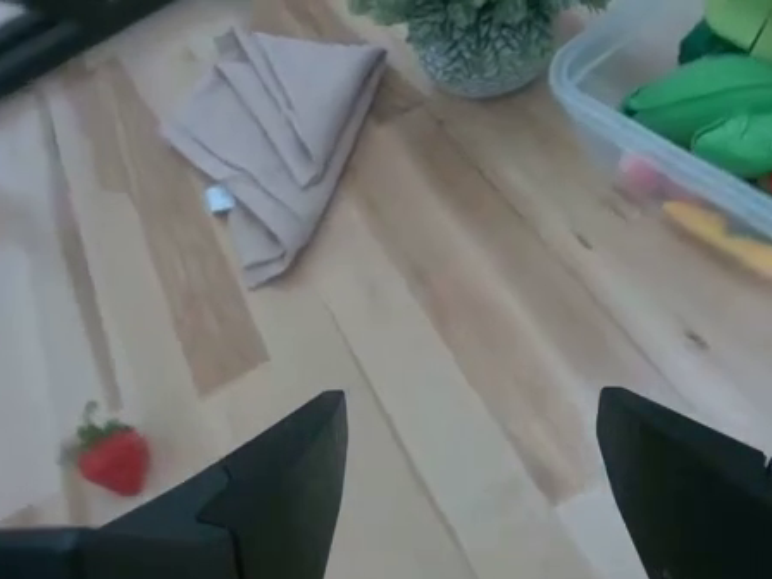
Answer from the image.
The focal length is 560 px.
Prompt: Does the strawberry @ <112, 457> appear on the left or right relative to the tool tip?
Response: That's left.

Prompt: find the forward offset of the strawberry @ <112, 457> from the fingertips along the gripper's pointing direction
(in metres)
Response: Close to 0.145 m.

